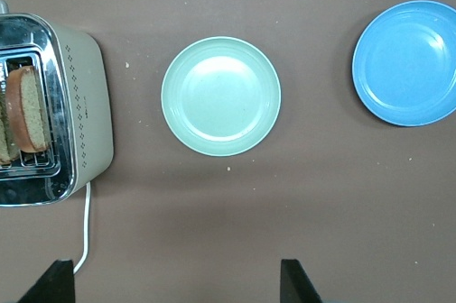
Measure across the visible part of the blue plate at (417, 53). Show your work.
Physical size: about 19.7 cm
Opposite edges: (416, 1), (416, 125)
Size in pixels = 125 - 1 = 124 px
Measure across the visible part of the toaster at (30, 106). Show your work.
Physical size: about 24.4 cm
Opposite edges: (15, 13), (47, 203)
Size in pixels = sqrt((47 - 15)^2 + (203 - 13)^2) = 193 px
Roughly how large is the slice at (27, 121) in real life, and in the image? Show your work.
Physical size: about 10.1 cm
Opposite edges: (17, 69), (33, 151)
Size in pixels = sqrt((33 - 17)^2 + (151 - 69)^2) = 84 px
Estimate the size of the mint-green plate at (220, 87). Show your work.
Physical size: about 19.8 cm
Opposite edges: (221, 37), (221, 155)
Size in pixels = 155 - 37 = 118 px
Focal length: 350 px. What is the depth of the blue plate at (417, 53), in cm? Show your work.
Depth = focal length * physical size / size in pixels = 350 * 19.7 / 124 = 55.6 cm
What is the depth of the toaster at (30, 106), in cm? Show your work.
Depth = focal length * physical size / size in pixels = 350 * 24.4 / 193 = 44.2 cm
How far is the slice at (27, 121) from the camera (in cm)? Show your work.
Depth = focal length * physical size / size in pixels = 350 * 10.1 / 84 = 42.1 cm
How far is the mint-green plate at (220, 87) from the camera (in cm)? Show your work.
Depth = focal length * physical size / size in pixels = 350 * 19.8 / 118 = 58.7 cm
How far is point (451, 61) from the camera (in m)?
0.562
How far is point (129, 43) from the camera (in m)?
0.604
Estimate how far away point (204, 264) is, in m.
0.656
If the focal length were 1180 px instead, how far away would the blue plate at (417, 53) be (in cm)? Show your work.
Depth = focal length * physical size / size in pixels = 1180 * 19.7 / 124 = 187.5 cm
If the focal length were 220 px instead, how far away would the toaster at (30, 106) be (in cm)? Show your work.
Depth = focal length * physical size / size in pixels = 220 * 24.4 / 193 = 27.8 cm
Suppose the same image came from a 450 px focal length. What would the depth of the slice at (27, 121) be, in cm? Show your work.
Depth = focal length * physical size / size in pixels = 450 * 10.1 / 84 = 54.1 cm
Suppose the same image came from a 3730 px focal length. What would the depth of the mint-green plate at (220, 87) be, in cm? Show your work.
Depth = focal length * physical size / size in pixels = 3730 * 19.8 / 118 = 625.9 cm
